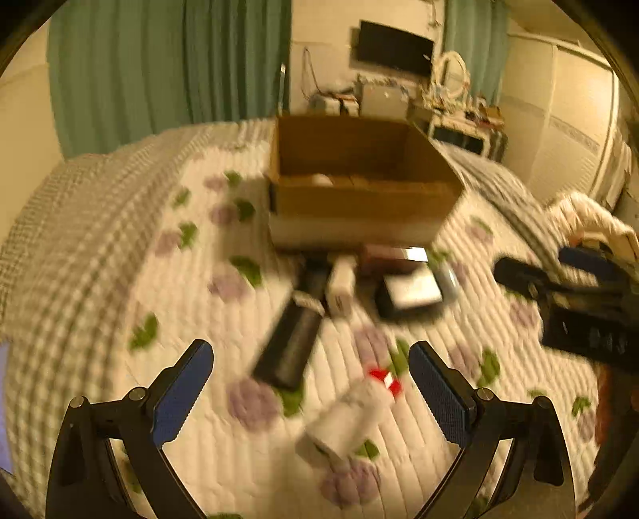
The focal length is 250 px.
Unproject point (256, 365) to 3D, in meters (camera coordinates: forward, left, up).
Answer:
(0.182, 0.042, -0.073)

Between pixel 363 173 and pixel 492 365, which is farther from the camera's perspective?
pixel 363 173

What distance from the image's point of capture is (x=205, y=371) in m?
0.094

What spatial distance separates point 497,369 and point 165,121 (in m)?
2.051

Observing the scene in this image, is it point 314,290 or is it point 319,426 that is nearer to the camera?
point 319,426

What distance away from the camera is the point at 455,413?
0.061 m

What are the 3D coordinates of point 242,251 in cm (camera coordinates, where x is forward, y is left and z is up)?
(27.2, 7.7, 2.5)

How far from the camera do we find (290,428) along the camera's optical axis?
162mm

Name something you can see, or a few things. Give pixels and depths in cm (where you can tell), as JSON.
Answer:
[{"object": "brown cardboard box", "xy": [358, 199], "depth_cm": 22.2}, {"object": "black case", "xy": [407, 296], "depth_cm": 23.5}, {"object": "red cap", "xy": [386, 382], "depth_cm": 16.9}, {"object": "small white box", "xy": [340, 285], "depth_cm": 22.9}, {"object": "grey checked bedspread", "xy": [60, 222]}]

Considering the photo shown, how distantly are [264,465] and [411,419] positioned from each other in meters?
0.126

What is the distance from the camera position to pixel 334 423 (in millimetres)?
145

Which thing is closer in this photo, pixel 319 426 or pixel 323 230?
pixel 319 426

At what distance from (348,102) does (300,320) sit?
186.6 cm

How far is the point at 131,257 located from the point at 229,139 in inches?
15.16

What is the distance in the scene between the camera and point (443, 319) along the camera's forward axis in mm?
247

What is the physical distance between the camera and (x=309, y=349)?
20.1 centimetres

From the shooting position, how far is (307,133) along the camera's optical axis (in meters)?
0.332

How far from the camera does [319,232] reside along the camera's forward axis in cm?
25.6
